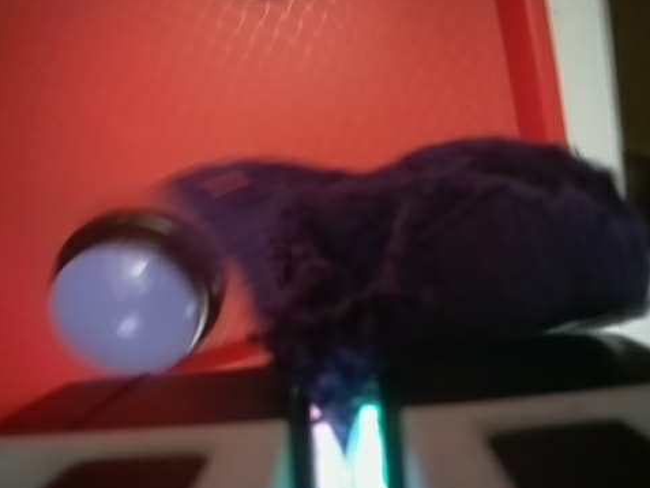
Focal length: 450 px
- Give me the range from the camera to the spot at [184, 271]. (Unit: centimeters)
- About 20.5 cm
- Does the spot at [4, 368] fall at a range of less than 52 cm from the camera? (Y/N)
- Y
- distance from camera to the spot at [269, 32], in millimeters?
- About 201 mm
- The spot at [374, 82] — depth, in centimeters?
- About 21.1 cm
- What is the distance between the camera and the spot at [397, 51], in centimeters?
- About 20.6 cm
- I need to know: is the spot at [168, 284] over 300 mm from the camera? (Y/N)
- N
